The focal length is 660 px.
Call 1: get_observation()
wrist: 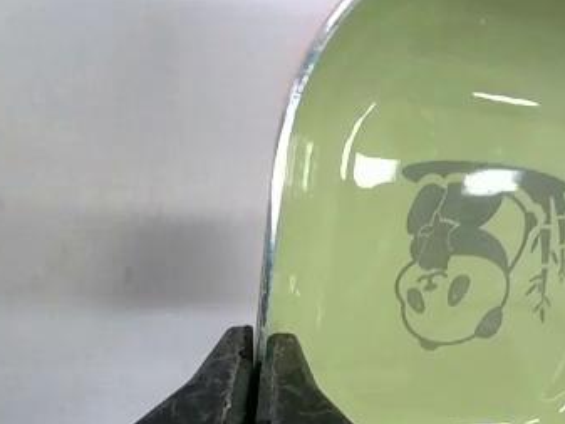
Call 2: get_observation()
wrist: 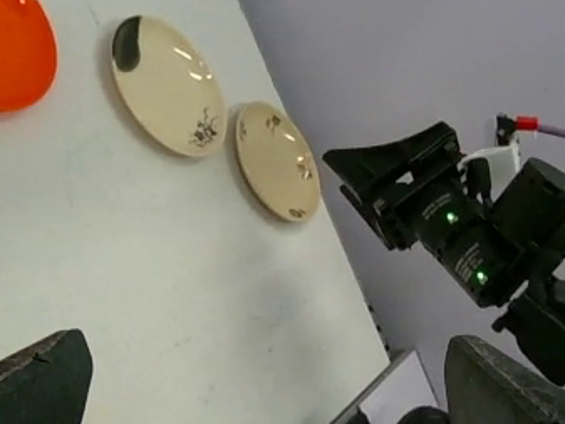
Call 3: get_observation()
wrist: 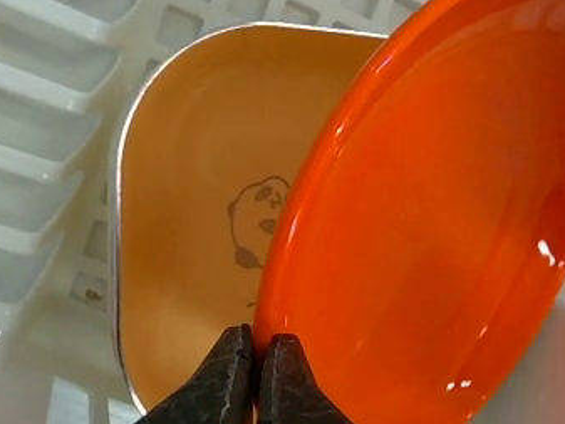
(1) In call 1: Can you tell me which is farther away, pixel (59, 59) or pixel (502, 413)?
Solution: Pixel (59, 59)
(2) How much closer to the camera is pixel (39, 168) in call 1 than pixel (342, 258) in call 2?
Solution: 51.9 centimeters
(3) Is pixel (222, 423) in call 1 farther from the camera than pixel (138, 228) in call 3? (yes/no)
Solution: No
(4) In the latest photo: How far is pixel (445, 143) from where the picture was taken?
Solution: 19.0 centimeters
